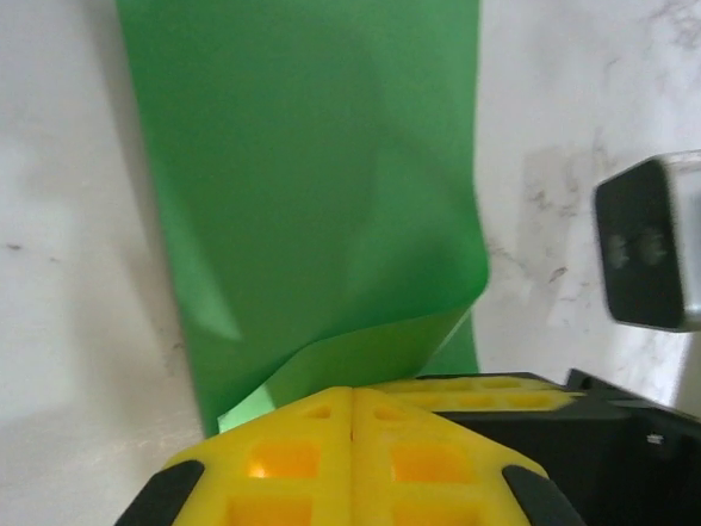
Seen from the camera, the surface at column 94, row 351 lies at a depth of 0.082 m.
In this image, the depth of the surface at column 519, row 123 is roughly 0.157 m.
From the viewpoint of this photo, the surface at column 475, row 305 is 0.164 m away.
The distance from the surface at column 519, row 123 to the surface at column 410, row 369 is 0.089 m.
Comparing the surface at column 118, row 435 and the surface at column 588, row 218, the more distant object is the surface at column 588, row 218.
Between the surface at column 247, row 175 and the surface at column 410, row 369, the greater distance from the camera belongs to the surface at column 410, row 369.
